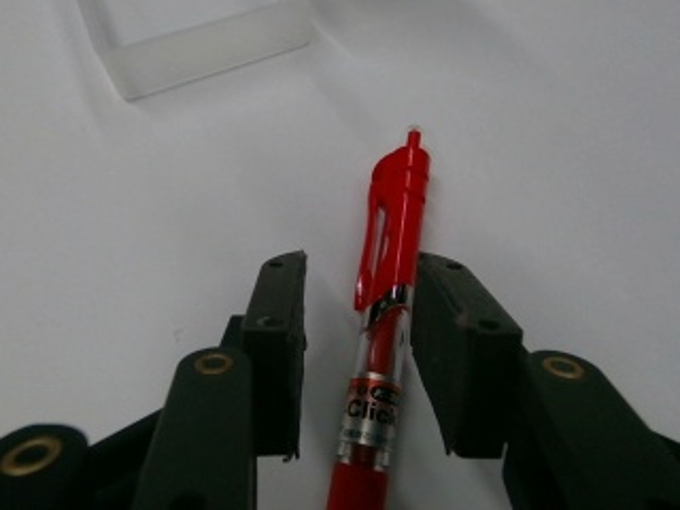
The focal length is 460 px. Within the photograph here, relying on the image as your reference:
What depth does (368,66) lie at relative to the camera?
0.533 ft

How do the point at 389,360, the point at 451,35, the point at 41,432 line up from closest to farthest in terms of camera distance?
the point at 41,432, the point at 389,360, the point at 451,35

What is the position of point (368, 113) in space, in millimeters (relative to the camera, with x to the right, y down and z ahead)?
(9, -46, 153)

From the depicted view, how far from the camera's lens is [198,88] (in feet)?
0.507

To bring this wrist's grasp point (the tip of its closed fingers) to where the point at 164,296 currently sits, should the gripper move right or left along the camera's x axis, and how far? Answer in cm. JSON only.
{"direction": "left", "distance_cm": 4.9}

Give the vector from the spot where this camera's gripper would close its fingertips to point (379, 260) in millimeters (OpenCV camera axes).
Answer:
(8, -5, 8)

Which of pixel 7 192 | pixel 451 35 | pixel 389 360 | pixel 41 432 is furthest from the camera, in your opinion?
pixel 451 35

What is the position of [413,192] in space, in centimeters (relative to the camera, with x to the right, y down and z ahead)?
(2.0, -1.7, 12.7)

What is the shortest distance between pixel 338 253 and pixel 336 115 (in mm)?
51

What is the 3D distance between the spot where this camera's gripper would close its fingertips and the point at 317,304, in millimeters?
14

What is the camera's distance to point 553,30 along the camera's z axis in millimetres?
175

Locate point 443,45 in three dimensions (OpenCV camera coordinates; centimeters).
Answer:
(3.7, -7.6, 16.9)

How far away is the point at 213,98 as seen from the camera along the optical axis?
0.500 ft

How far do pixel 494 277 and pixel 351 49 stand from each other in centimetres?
9.6

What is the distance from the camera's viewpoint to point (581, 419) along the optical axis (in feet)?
0.190

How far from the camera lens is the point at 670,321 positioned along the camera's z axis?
12.5 centimetres

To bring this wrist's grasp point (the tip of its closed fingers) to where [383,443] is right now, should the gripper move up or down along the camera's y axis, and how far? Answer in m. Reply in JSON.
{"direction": "down", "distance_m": 0.034}

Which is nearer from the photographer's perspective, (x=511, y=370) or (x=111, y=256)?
(x=511, y=370)

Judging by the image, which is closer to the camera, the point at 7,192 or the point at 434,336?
the point at 434,336

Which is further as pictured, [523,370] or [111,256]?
[111,256]

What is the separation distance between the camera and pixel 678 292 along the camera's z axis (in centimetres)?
12.9

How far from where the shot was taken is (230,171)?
13.9 cm

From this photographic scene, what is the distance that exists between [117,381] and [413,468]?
73 mm

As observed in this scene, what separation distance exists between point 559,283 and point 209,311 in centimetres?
9.4

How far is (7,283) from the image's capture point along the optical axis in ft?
0.393

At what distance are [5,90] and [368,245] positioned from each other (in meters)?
0.136

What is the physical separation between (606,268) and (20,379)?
156mm
